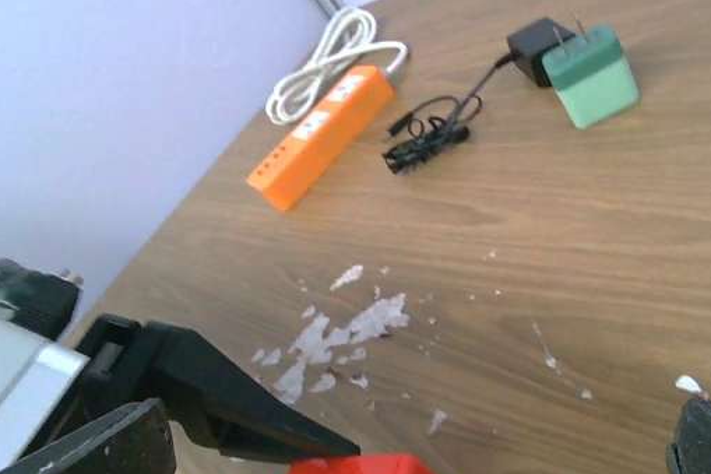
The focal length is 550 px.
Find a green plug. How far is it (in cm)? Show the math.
Location: (588, 69)
Edges: (572, 38), (611, 113)
Span in the image = √((611 - 572)² + (113 - 38)²) = 85 px
Actual span ≈ 4.9 cm
Distance = focal length · actual span / span in the image = 550 · 4.9 / 85 = 31.7 cm
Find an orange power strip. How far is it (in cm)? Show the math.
Location: (352, 104)
Edges: (265, 196), (382, 72)
Span in the image = √((382 - 265)² + (196 - 72)²) = 170 px
Actual span ≈ 15.8 cm
Distance = focal length · actual span / span in the image = 550 · 15.8 / 170 = 51.1 cm
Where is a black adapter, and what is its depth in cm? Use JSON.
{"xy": [535, 39], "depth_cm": 37.4}
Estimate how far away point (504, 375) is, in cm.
25.0
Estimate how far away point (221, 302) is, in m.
0.453
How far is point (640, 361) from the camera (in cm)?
21.8
